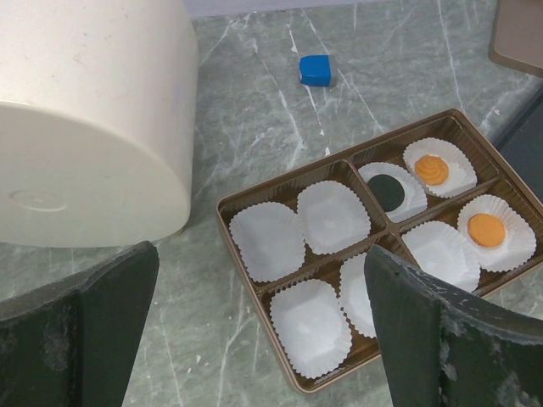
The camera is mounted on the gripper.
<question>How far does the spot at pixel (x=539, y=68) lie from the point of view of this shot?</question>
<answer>Approx. 0.540 m</answer>
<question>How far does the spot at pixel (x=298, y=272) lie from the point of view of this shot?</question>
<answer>Approx. 0.359 m</answer>
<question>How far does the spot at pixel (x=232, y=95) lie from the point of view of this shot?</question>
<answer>Approx. 0.507 m</answer>
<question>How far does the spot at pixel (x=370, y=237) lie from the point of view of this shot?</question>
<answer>Approx. 0.372 m</answer>
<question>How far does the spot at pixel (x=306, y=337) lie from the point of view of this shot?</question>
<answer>Approx. 0.365 m</answer>
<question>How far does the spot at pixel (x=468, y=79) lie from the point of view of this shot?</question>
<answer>Approx. 0.542 m</answer>
